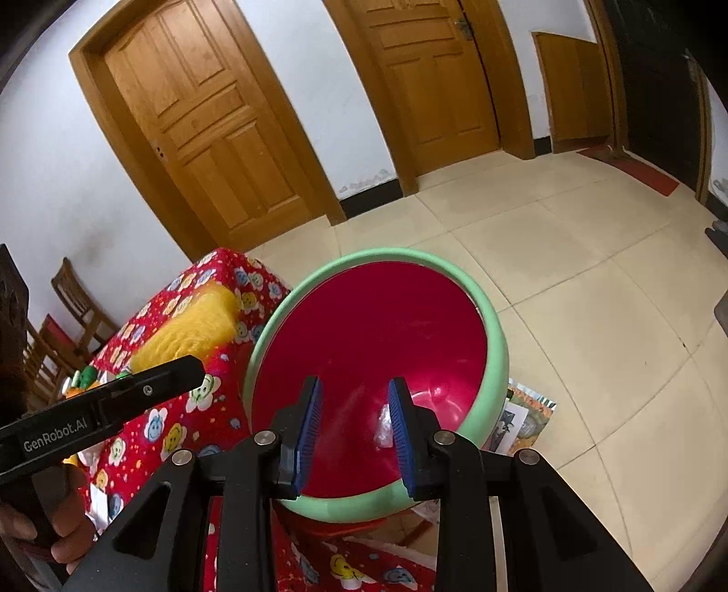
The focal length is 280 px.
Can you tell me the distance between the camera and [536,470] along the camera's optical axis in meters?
0.06

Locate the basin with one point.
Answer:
(496, 346)

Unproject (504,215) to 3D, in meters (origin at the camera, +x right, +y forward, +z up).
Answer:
(0.669, 1.103, 0.439)

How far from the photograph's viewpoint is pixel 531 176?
1.25 metres

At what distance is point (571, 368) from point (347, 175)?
1.34 m

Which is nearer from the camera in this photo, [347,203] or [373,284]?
[373,284]

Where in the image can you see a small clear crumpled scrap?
[383,426]

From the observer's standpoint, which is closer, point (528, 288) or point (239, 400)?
point (239, 400)

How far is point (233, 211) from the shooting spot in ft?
5.18

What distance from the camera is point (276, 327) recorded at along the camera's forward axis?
300mm

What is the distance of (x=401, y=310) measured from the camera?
321mm

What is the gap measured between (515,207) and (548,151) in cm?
85.4

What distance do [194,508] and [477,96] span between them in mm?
2084

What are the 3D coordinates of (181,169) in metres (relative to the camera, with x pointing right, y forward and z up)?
(-1.078, 1.306, 0.869)

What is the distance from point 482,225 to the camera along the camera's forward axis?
1.11 metres

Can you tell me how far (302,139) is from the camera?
119.3 centimetres

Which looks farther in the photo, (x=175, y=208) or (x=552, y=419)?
(x=175, y=208)

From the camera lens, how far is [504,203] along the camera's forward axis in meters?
1.16

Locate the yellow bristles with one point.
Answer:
(191, 328)

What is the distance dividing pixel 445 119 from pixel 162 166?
1.78 metres
